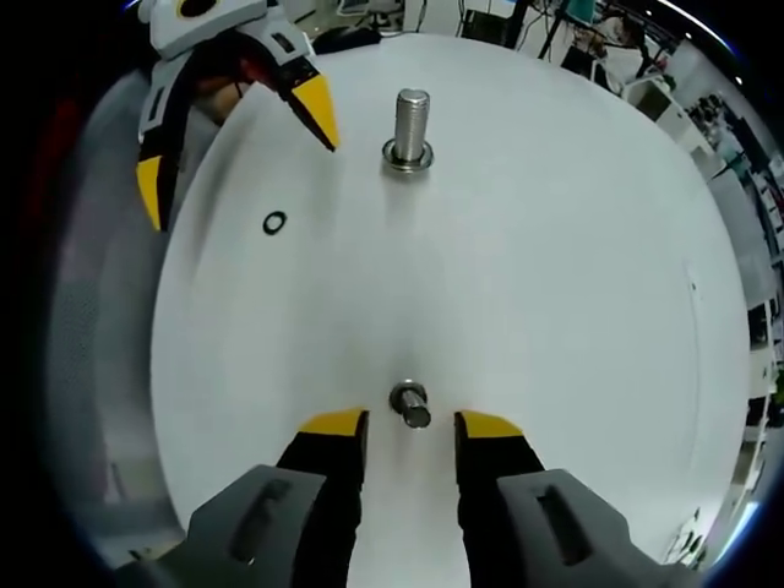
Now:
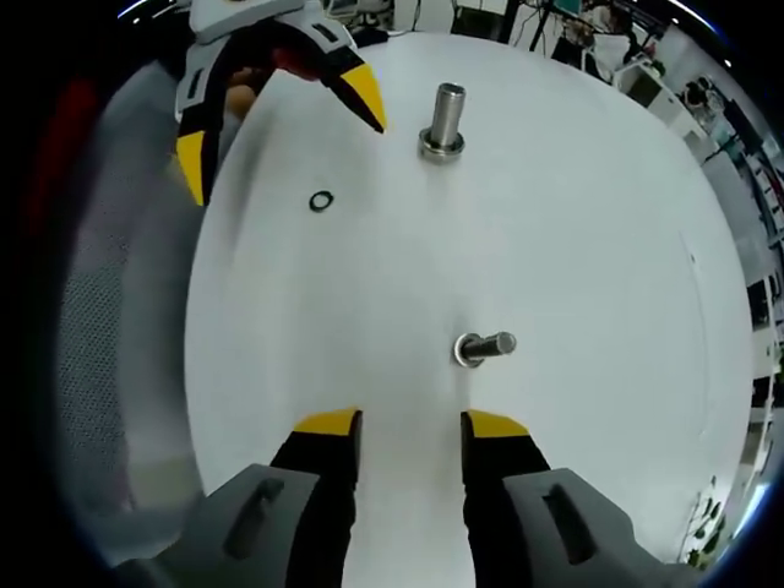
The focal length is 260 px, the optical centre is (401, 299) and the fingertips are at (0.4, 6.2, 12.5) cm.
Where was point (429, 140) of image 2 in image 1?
[393, 154]
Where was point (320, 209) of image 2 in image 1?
[273, 232]
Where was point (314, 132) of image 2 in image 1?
[281, 145]
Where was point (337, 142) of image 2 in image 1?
[300, 157]
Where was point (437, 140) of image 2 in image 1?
[401, 154]
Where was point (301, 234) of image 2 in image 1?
[255, 258]
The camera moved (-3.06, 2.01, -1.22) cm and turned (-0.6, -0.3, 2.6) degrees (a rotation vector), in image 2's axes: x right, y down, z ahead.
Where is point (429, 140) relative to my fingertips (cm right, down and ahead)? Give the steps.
Same point in image 1: (393, 154)
Lens distortion: too large to triangulate
Depth by eye ≈ 17.4 cm
Right of the camera ≈ 2.2 cm
Down from the camera ≈ -12.4 cm
Offset = (right, down, depth) - fingertips = (2.2, -12.4, 17.4) - (0.4, 6.2, 12.5) = (1.8, -18.6, 4.9) cm
Between the fingers? no
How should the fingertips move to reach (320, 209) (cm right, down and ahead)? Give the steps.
Same point in image 1: (273, 232)
Lens distortion: too large to triangulate
Depth by eye ≈ 17.4 cm
Right of the camera ≈ -5.9 cm
Down from the camera ≈ -6.5 cm
Offset = (right, down, depth) - fingertips = (-5.9, -6.5, 17.4) - (0.4, 6.2, 12.5) = (-6.3, -12.7, 4.9) cm
Between the fingers? no
